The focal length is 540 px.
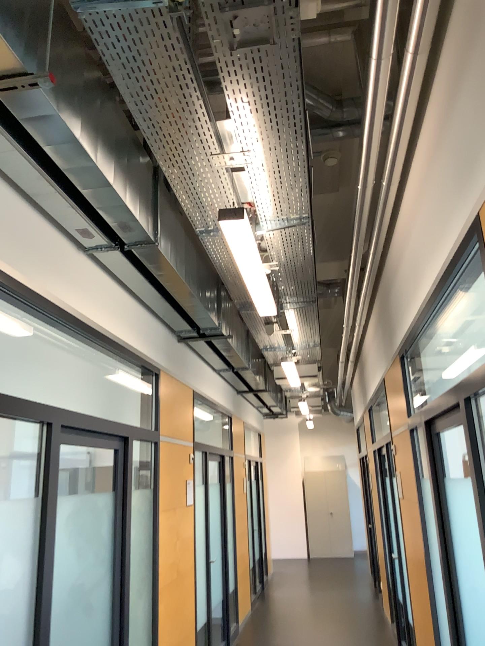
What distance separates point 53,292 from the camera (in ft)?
8.41

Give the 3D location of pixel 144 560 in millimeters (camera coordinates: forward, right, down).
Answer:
(3342, -607, 1522)

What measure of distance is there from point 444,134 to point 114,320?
2.09 metres

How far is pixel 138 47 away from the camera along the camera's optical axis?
1.88 meters

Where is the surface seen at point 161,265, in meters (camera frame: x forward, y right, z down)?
(3.26, -0.49, -0.31)

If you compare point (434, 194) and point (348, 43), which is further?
point (348, 43)

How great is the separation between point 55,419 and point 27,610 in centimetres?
79

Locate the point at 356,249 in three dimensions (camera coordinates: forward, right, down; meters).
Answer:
(4.43, 0.95, -0.55)

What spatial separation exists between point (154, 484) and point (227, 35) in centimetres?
319

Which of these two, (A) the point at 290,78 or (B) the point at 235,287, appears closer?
(A) the point at 290,78

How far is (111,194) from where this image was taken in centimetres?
238

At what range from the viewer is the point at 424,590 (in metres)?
3.80

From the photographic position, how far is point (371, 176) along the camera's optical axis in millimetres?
2975

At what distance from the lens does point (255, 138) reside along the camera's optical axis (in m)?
2.42

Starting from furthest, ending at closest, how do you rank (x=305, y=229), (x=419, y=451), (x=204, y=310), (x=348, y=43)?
1. (x=204, y=310)
2. (x=419, y=451)
3. (x=305, y=229)
4. (x=348, y=43)

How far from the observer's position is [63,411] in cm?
255

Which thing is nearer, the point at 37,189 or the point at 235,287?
the point at 37,189

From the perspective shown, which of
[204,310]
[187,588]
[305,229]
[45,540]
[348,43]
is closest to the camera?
[45,540]

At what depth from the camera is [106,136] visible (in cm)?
224

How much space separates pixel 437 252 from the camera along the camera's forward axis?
96.0 inches

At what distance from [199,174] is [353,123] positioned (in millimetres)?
1325

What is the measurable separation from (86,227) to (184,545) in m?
2.82

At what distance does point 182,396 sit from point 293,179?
2507mm
